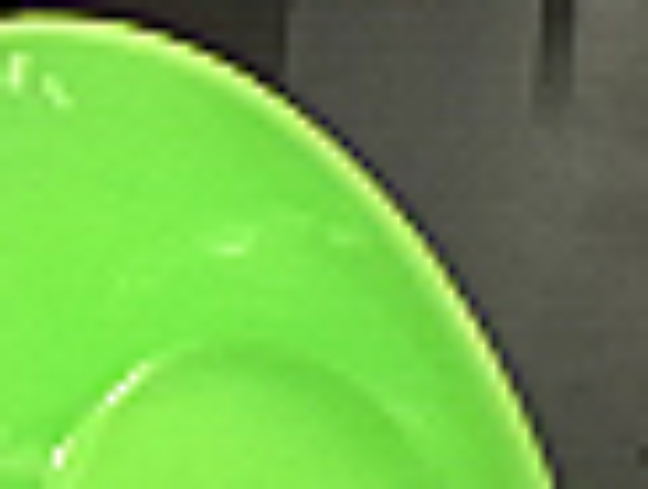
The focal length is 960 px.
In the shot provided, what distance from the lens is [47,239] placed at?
17.8cm

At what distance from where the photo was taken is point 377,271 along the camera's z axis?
0.137 metres

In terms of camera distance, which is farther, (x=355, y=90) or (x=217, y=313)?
(x=355, y=90)

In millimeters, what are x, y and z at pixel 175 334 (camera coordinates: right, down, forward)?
(-27, 17, 181)

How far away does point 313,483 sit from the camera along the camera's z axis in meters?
0.165

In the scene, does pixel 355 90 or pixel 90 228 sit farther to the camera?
pixel 355 90

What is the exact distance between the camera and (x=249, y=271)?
0.547ft

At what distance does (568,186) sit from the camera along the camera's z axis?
16.57 inches

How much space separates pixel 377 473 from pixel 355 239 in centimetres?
4.3

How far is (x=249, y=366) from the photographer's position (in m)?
0.174

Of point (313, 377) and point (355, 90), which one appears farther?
point (355, 90)

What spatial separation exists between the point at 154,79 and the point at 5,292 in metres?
0.056

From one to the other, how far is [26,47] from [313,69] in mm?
322

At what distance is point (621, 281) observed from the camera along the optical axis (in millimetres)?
402

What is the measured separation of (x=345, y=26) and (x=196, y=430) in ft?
1.086

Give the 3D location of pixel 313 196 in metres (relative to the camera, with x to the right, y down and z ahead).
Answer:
(-0.001, -0.007, 0.143)

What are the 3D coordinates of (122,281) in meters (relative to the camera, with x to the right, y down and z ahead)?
(-0.036, 0.007, 0.179)

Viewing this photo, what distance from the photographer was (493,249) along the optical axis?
16.66 inches

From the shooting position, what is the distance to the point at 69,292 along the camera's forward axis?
0.181 meters

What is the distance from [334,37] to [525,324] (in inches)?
6.72
